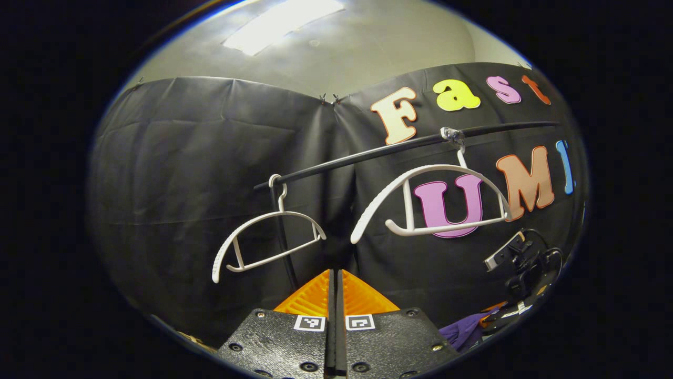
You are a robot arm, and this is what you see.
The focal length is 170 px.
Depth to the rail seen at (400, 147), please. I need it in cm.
Approx. 25 cm.
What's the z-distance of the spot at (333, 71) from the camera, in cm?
Approx. 130 cm.
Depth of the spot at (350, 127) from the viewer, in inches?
Approx. 35 in.
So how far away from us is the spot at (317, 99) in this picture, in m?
Approx. 0.86 m.
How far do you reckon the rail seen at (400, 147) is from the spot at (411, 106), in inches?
Approx. 24 in.
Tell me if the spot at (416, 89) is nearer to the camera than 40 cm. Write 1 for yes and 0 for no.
0
